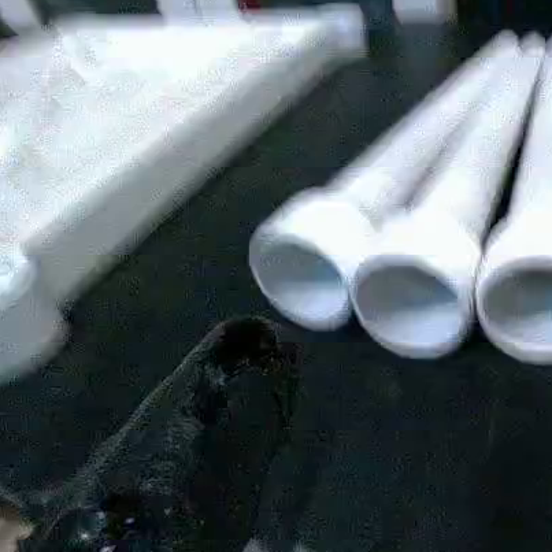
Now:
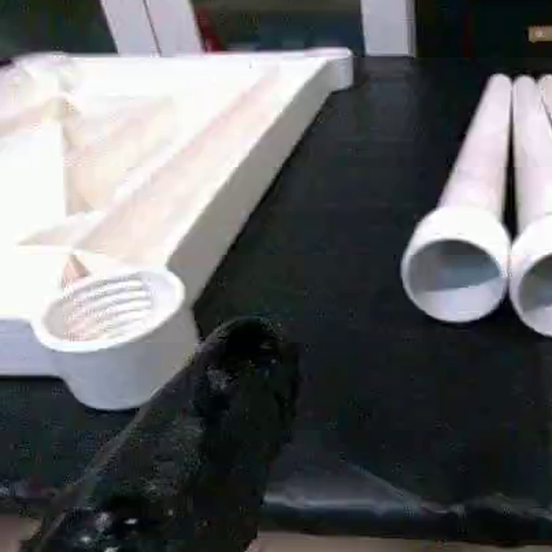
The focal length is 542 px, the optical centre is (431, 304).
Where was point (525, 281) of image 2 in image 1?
[365, 288]
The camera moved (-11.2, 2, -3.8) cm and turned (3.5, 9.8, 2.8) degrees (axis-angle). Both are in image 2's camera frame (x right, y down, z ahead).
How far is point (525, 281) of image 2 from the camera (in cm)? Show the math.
Match in image 1: (365, 288)
Lens distortion: small
With the camera's turn undone = (365, 288) rotated by (-3.5, -9.8, -2.8) degrees = (268, 327)
Disparity in x = 268 − 525 = -257 px
Pixels from centre = 268 − 431 = -163 px
Depth = (focal length × move right − pixels from centre × move ahead) ÷ disparity = (542 × (-11.2) − (-163) × (-3.8)) ÷ (-257) = (-6070.4 − 619.4) ÷ (-257) = -6689.8 ÷ (-257) = 26.0 cm
